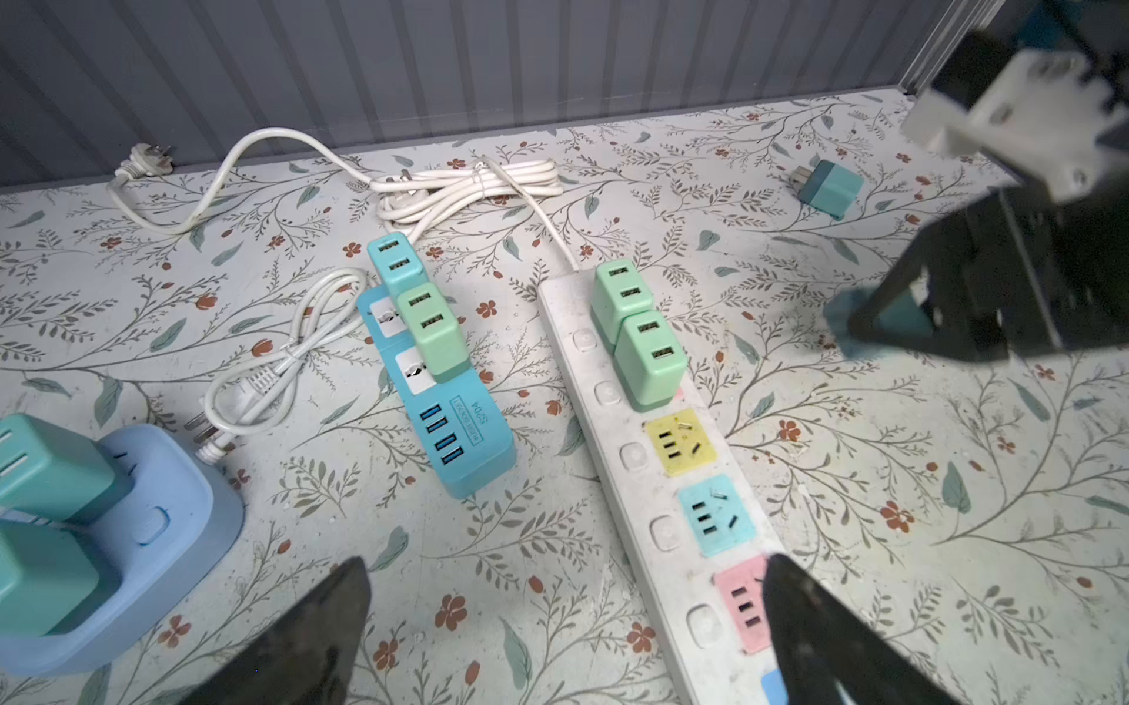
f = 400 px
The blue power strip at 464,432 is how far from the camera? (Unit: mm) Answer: 241 millimeters
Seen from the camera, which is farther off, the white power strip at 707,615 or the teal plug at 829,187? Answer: the teal plug
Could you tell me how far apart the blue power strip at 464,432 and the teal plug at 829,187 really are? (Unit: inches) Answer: 15.9 inches
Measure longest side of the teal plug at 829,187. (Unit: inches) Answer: 2.8 inches
